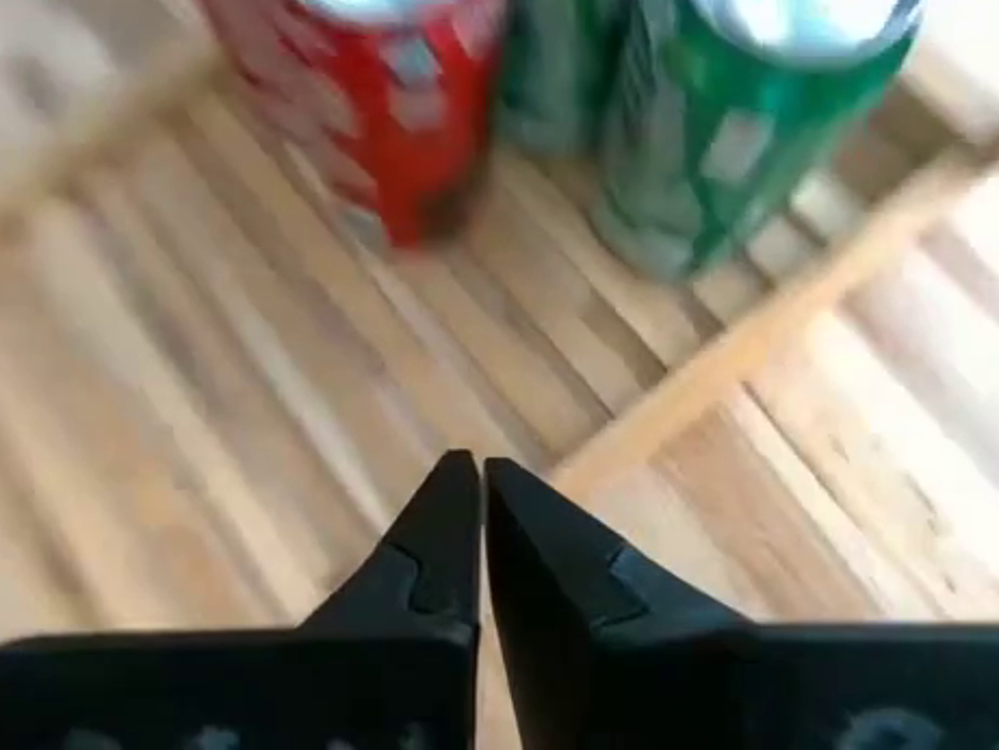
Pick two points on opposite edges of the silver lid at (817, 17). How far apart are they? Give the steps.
True size ~ 4.4 cm
Edge pixels: (707, 17), (915, 17)
Size in pixels = 915 - 707 = 208 px
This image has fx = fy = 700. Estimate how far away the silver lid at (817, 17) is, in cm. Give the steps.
Distance from the camera = focal length * true size / size in pixels = 700 * 4.4 / 208 = 14.8 cm
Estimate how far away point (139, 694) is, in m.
0.035
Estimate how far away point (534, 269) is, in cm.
27.3
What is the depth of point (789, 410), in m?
0.251
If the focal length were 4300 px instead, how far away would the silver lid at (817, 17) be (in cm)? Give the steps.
Distance from the camera = focal length * true size / size in pixels = 4300 * 4.4 / 208 = 91.0 cm
